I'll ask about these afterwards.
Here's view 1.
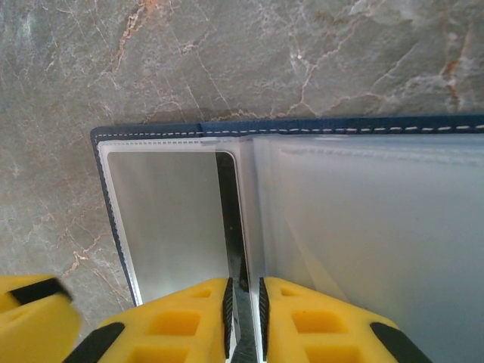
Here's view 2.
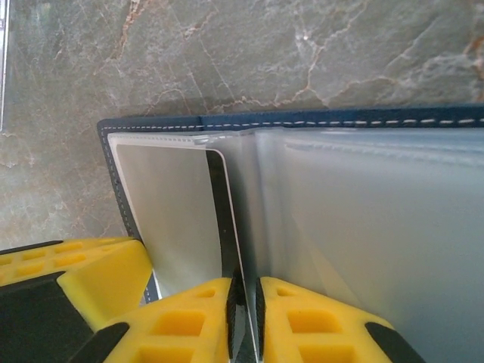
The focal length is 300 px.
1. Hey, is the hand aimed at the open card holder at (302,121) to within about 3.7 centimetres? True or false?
false
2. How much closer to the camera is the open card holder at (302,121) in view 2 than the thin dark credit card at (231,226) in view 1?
2.1 centimetres
